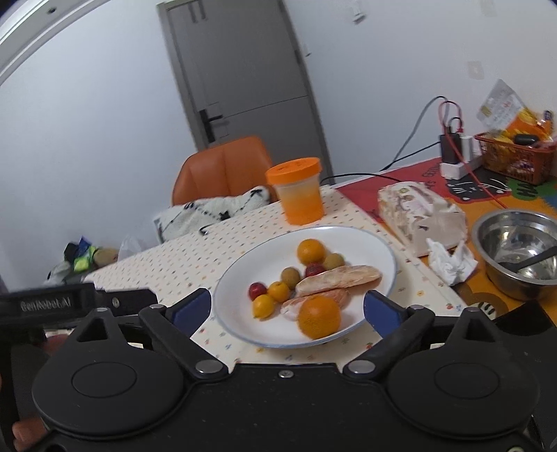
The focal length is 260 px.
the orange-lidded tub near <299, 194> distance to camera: 45.9 cm.
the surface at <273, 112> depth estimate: 167.0 cm.
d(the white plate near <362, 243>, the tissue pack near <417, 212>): 8.2 cm.
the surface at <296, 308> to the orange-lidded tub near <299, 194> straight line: 25.0 cm.
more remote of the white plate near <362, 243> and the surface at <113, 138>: The surface at <113, 138>.
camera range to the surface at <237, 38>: 141.0 cm.
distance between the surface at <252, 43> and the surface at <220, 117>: 59.0 cm.
